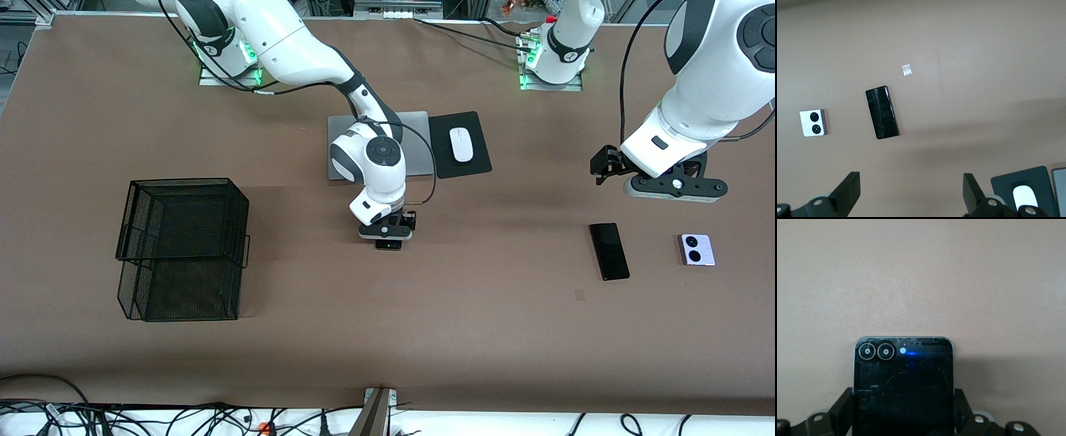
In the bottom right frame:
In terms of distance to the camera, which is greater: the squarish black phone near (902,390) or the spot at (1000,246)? The spot at (1000,246).
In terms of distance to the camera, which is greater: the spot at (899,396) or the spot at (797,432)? The spot at (899,396).
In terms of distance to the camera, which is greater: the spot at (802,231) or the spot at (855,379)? The spot at (802,231).
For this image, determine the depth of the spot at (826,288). 169 mm.
